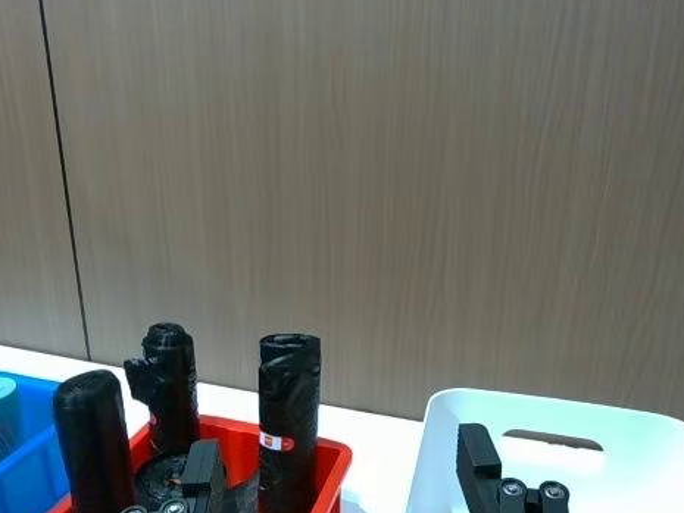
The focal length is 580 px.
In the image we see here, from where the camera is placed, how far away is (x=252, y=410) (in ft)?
2.109

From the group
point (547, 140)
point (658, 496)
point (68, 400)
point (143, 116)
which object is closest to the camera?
point (68, 400)

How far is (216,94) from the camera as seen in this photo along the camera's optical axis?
23.26 inches

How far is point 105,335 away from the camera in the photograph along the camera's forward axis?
2.367ft

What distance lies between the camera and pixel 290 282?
0.627 m

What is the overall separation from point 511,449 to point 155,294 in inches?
17.08

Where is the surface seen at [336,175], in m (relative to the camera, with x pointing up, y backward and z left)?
(0.080, -0.578, 0.006)

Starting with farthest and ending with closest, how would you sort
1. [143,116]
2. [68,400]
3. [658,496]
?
[143,116] → [658,496] → [68,400]

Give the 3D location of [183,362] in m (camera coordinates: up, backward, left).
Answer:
(-0.082, -0.441, 0.122)

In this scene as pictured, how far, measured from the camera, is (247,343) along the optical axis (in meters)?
0.664

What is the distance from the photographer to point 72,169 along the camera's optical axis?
66.6 centimetres

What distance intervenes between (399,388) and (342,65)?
1.108 feet

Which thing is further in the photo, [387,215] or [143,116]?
[143,116]

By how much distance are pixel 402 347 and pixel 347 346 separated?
0.196 ft

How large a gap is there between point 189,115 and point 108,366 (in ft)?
1.134

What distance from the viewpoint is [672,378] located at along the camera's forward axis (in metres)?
0.538

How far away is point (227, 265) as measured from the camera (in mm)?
643

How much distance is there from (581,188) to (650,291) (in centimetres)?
11.2

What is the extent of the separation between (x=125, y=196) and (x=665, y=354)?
580 mm

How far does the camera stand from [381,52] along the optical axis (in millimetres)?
533

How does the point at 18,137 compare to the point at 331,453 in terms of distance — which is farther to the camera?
the point at 18,137

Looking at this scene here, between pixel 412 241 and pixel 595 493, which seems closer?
pixel 595 493

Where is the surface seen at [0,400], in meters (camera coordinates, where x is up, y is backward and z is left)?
(-0.126, -0.491, 0.297)
